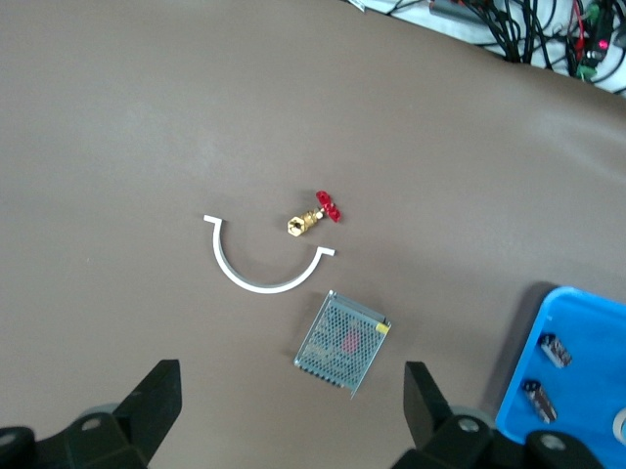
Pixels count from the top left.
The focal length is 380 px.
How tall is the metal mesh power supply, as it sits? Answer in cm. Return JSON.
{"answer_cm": 4.0}
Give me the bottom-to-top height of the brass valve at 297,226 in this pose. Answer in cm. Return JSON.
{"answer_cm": 4.5}
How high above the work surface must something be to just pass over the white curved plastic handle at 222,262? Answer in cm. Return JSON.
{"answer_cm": 2.3}
